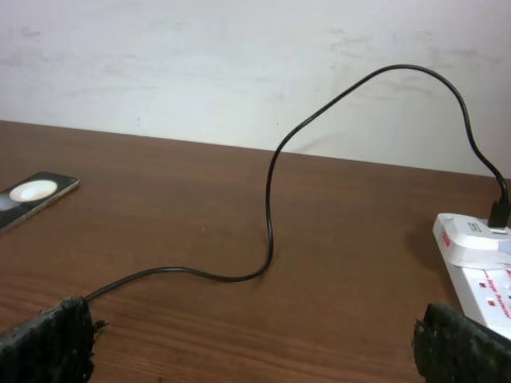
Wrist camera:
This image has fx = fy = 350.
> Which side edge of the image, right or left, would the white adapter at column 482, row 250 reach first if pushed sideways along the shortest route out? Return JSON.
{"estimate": "right"}
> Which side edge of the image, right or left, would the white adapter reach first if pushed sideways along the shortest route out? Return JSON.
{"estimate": "right"}
